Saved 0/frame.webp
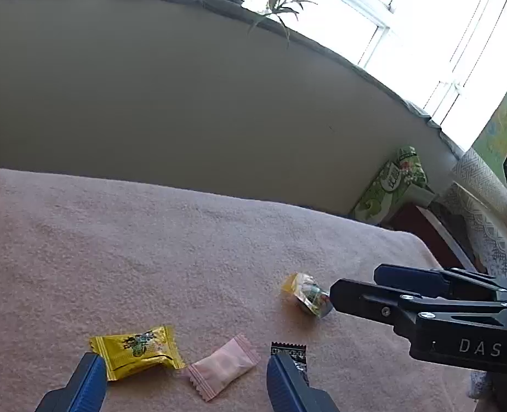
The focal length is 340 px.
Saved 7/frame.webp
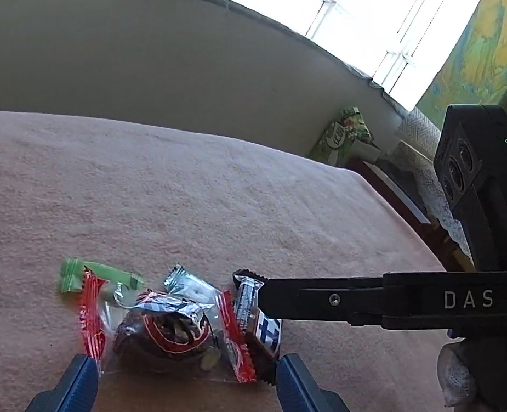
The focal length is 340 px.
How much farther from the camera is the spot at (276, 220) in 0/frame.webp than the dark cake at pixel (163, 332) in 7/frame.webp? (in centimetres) 21.1cm
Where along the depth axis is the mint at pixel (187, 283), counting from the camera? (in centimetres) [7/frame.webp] 19.4cm
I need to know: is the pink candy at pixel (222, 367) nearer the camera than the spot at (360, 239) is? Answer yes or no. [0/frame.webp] yes
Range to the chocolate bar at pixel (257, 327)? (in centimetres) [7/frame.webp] 16.8cm
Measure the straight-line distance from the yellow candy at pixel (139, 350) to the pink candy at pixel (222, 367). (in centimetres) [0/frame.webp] 5.0cm
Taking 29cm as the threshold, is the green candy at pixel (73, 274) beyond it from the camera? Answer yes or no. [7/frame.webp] no
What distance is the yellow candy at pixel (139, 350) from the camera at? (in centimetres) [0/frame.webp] 15.2cm
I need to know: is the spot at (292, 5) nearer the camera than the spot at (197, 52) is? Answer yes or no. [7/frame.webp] no
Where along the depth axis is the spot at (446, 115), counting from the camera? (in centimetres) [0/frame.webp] 191.6cm
